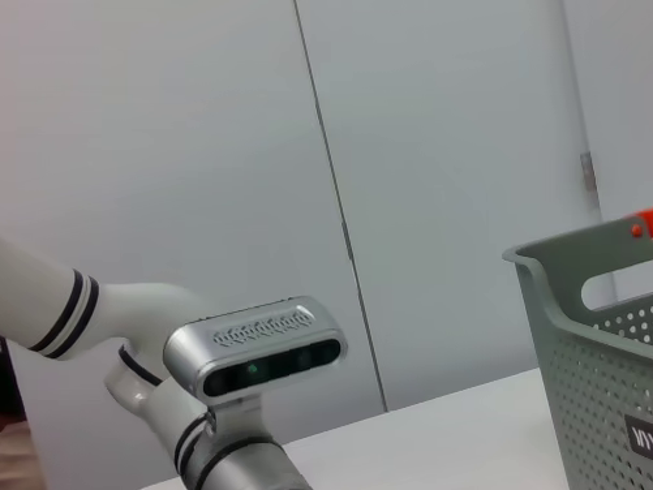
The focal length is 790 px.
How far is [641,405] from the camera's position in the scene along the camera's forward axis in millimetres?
428

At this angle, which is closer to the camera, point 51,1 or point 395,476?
point 395,476

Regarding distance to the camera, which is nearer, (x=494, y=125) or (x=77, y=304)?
(x=77, y=304)

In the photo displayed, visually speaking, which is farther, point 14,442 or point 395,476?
point 14,442

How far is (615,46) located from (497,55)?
135 mm

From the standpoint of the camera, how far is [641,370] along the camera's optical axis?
41.7 centimetres

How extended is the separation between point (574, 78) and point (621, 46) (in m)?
0.10

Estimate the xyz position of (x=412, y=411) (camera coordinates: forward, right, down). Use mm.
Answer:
(851, 93, 179)

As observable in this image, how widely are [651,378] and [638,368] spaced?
1.0 centimetres

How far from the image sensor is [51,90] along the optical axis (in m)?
0.87

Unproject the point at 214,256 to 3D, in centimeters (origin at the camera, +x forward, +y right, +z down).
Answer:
(90.6, -12.7, 1.3)

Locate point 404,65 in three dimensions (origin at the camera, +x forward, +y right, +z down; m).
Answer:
(0.899, 0.090, -0.206)

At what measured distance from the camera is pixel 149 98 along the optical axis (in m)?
0.88

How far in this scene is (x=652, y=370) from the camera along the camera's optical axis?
1.340 ft

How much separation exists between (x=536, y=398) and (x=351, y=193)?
305 millimetres

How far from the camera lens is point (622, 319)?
0.61 m

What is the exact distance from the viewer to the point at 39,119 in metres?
0.87

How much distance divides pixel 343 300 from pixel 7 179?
0.39 meters

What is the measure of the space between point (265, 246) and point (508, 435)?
13.64 inches

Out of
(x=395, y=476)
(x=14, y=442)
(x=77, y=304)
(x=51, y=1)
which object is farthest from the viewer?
(x=14, y=442)

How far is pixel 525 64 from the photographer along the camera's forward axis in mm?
907

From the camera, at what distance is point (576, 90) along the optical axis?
2.981ft

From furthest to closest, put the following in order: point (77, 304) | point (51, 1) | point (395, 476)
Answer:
point (51, 1) → point (395, 476) → point (77, 304)
